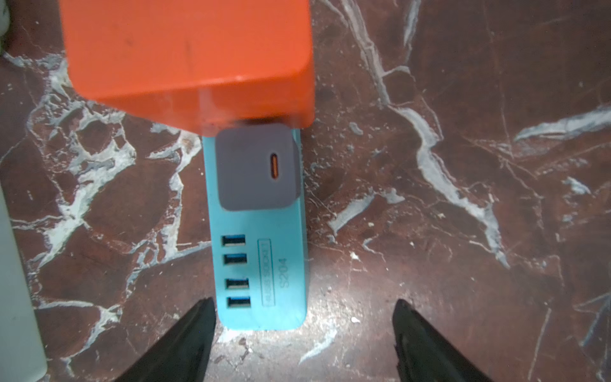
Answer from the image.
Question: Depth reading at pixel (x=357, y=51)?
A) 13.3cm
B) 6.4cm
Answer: A

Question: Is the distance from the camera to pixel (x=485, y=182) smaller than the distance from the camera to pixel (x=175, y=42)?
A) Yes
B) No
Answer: B

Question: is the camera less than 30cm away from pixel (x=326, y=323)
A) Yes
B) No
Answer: A

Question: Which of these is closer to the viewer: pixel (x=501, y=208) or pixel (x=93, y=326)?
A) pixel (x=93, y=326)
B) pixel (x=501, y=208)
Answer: B

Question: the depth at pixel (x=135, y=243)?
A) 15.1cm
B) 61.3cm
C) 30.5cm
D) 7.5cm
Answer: A

